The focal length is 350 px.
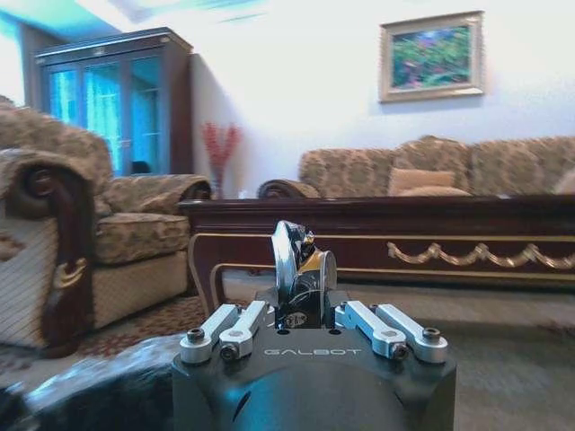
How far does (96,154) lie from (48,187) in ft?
3.43

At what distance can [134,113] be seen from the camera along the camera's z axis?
3.27 m

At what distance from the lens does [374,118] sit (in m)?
3.00

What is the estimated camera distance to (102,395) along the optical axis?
13.81 inches

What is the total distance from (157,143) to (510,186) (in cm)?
289.5

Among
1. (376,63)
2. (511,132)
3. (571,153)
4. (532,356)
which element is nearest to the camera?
(532,356)

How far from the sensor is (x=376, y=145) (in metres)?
3.00

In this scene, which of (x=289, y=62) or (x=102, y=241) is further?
(x=289, y=62)

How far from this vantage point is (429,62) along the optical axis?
2850 millimetres

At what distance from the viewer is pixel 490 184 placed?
8.020 ft

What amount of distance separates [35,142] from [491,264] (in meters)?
1.94

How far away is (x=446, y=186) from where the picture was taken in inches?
97.58

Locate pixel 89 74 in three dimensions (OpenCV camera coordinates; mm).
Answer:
(-1873, -1392, 3393)

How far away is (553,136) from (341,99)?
5.391 feet

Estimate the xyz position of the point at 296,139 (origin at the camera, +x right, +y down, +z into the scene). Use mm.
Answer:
(134, -713, 3203)

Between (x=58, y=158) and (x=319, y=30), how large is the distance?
2.71 metres

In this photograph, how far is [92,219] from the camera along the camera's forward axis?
1.24m

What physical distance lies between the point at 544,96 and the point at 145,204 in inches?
115.27

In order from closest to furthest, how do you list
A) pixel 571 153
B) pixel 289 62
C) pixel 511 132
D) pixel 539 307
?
pixel 539 307
pixel 571 153
pixel 511 132
pixel 289 62

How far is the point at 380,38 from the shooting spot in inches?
116.34

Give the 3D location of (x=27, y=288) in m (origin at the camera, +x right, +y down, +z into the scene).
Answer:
(-0.809, 0.225, 1.108)

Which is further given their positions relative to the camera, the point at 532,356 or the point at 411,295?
the point at 411,295

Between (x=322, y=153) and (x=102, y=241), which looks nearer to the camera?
(x=102, y=241)
